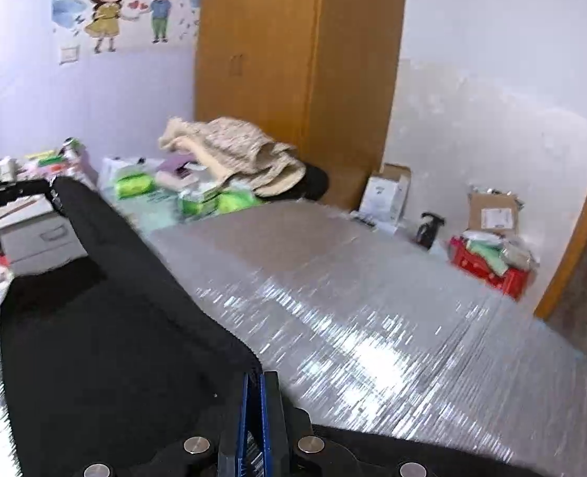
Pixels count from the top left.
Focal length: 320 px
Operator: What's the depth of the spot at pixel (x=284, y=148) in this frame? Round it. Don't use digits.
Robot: One hundred one centimetres
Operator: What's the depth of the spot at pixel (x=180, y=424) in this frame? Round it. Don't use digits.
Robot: Twenty-one centimetres
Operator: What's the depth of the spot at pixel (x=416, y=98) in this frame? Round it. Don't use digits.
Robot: One hundred thirty-two centimetres
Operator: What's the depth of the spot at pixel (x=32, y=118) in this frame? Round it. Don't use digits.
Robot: One hundred four centimetres
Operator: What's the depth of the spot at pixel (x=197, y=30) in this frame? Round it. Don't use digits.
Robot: One hundred forty-two centimetres
